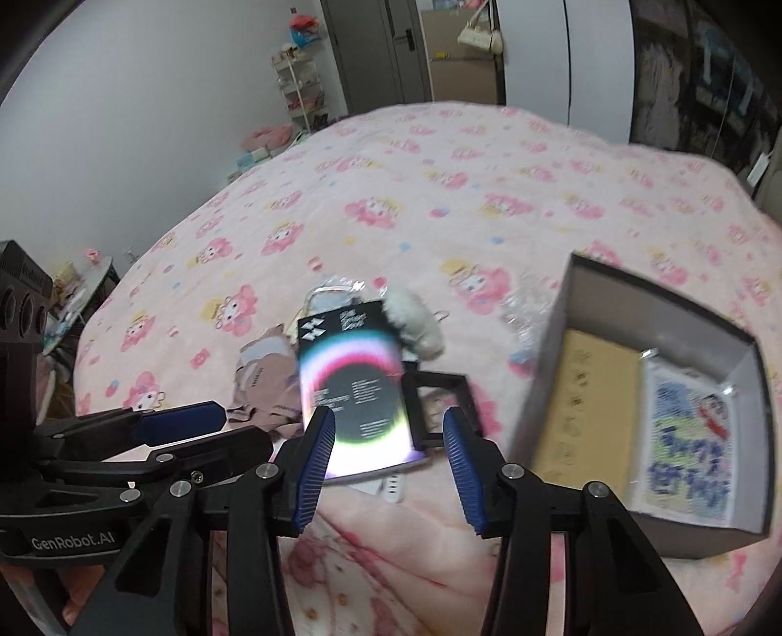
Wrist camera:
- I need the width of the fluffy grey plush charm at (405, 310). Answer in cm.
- ~3.8 cm
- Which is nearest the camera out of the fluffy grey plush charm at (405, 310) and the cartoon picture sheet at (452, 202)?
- the fluffy grey plush charm
